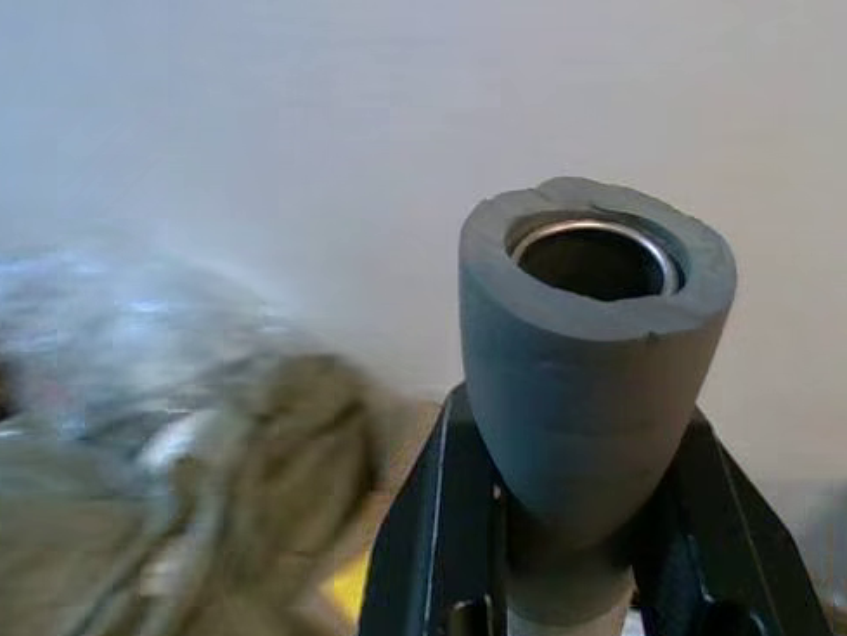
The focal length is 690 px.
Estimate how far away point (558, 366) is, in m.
0.060
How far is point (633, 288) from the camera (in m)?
0.076
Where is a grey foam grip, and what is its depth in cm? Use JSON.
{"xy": [582, 387], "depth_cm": 6.1}
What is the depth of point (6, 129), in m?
0.848
